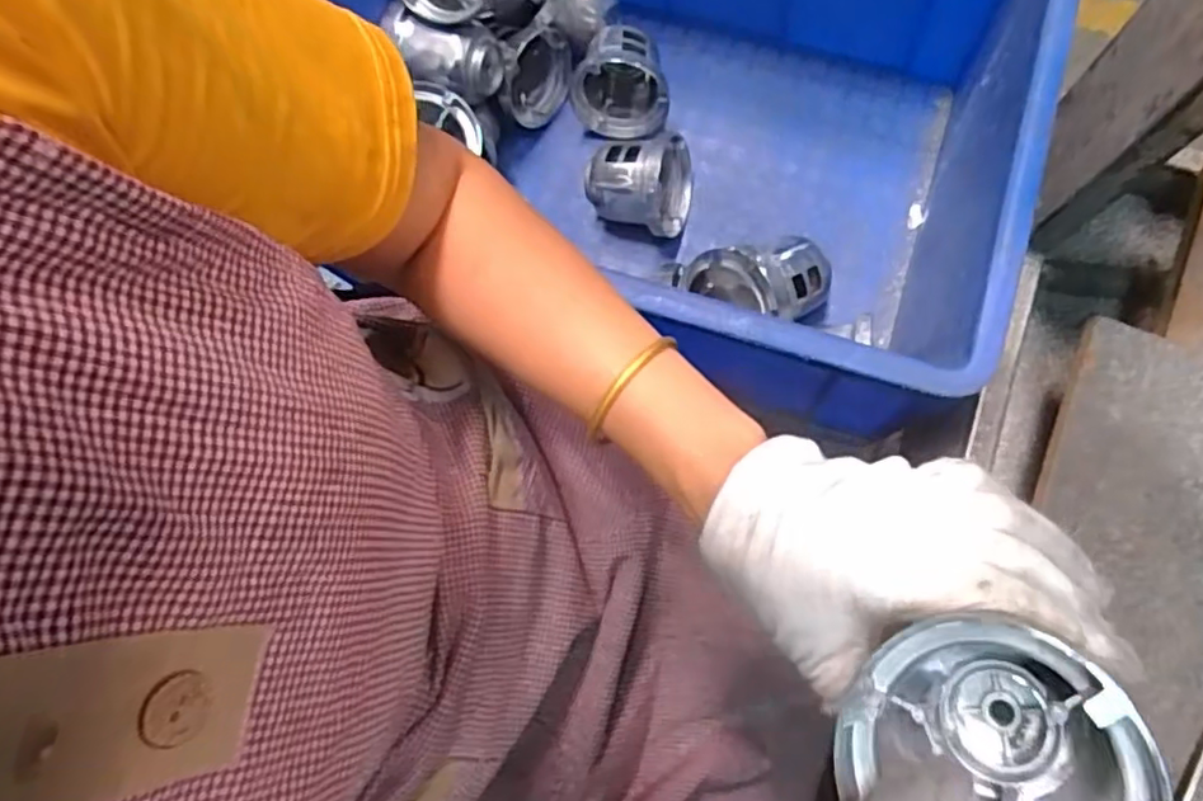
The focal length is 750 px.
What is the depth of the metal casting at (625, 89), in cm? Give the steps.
Edges: (620, 23), (620, 141)
Physical size ~ 11.4 cm
Size in the image = 141 - 23 = 118 px
Depth = focal length * physical size / size in the image = 750 * 11.4 / 118 = 72.5 cm
